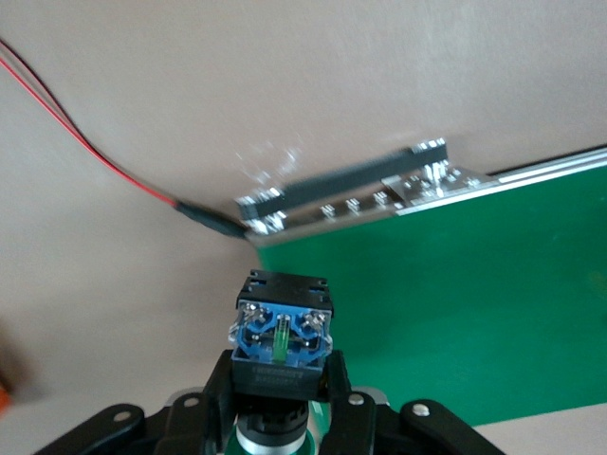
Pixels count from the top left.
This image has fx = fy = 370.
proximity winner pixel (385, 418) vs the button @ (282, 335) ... pixel (385, 418)
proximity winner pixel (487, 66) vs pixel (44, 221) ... pixel (487, 66)
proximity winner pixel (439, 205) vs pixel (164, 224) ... pixel (439, 205)
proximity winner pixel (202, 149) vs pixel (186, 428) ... pixel (186, 428)
